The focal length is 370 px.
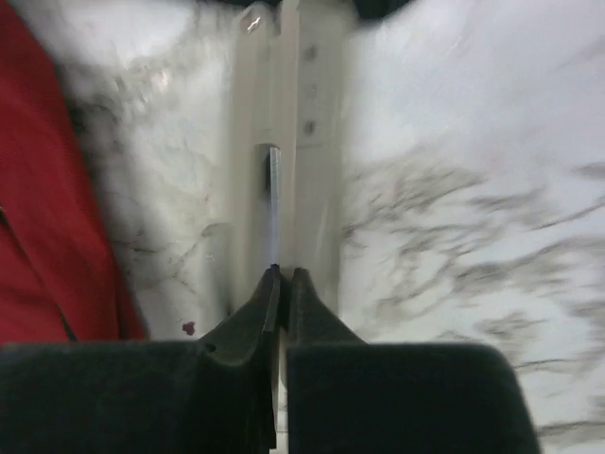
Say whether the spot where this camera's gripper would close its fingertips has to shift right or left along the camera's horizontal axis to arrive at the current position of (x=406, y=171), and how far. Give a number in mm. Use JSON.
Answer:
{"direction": "right", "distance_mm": 52}

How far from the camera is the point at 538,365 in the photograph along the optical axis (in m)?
0.205

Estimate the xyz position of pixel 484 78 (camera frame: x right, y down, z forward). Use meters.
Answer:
(0.074, -0.063, 0.152)

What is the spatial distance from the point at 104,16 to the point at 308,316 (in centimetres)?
15.0

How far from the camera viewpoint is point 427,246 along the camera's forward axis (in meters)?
0.182

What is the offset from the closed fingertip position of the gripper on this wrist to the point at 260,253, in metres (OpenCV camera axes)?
(-0.016, -0.008, 0.034)

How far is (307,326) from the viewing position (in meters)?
0.089

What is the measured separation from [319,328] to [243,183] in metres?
0.103

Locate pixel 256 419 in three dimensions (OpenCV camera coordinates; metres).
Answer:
(-0.008, 0.031, 0.061)

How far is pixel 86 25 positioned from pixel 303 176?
11.1 centimetres

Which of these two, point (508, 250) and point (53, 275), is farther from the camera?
point (508, 250)

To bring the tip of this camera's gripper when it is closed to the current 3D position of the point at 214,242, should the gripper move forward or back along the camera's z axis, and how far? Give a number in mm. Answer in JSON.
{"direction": "forward", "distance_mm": 39}

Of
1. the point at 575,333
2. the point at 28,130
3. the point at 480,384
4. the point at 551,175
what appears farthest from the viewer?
the point at 575,333

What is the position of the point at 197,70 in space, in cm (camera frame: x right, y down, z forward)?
(-4.6, -6.8, 15.8)

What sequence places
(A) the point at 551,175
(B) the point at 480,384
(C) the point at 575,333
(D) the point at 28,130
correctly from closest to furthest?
(B) the point at 480,384
(D) the point at 28,130
(A) the point at 551,175
(C) the point at 575,333

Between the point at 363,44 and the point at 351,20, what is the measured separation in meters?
0.010

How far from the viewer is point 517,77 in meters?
0.151

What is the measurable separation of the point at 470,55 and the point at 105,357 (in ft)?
0.544

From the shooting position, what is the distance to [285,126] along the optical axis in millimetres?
151

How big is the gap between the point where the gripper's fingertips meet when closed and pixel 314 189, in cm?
4.1

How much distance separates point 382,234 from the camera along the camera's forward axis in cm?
18.1

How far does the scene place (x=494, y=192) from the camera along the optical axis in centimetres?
17.0

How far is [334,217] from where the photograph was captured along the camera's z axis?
7.01 inches

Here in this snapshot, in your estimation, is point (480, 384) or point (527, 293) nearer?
point (480, 384)

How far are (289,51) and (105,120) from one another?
91 millimetres

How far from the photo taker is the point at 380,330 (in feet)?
0.663

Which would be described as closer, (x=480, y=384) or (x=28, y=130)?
(x=480, y=384)
